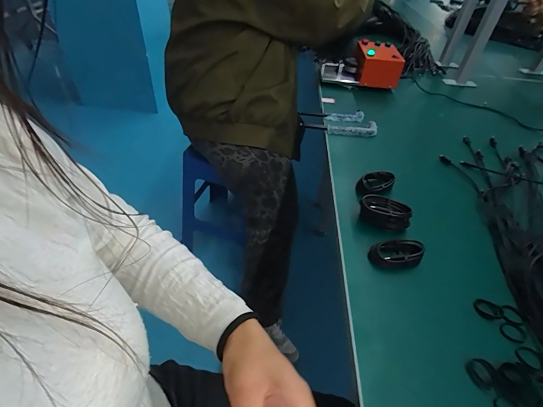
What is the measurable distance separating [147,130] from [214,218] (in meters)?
0.900

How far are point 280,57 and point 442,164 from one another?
0.550 meters

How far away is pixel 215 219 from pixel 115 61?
119.0 cm

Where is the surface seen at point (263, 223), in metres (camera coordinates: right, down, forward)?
(-0.022, 0.057, 0.881)

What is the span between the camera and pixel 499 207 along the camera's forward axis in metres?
0.523

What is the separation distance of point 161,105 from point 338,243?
189.4 centimetres

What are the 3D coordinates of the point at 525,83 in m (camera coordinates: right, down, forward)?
(0.836, -0.396, 1.011)

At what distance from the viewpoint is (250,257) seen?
920 millimetres

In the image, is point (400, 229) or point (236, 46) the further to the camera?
point (236, 46)

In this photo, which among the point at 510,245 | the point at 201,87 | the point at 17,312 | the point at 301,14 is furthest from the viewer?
the point at 201,87

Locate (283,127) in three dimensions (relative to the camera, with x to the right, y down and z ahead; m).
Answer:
(0.035, -0.218, 0.876)

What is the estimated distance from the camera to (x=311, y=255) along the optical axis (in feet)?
4.539

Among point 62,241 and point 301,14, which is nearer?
point 62,241

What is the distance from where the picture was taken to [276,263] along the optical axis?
3.056 feet

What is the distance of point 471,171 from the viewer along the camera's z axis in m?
0.606

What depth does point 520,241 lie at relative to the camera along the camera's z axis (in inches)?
18.42

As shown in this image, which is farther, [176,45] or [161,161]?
[161,161]

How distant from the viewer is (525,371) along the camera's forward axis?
1.083ft

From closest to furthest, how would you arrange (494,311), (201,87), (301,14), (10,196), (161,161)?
1. (10,196)
2. (494,311)
3. (301,14)
4. (201,87)
5. (161,161)

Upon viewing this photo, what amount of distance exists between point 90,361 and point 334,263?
122.2cm

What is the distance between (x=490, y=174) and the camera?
58.9cm

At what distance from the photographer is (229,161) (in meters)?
0.870

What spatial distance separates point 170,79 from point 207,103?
13.8cm
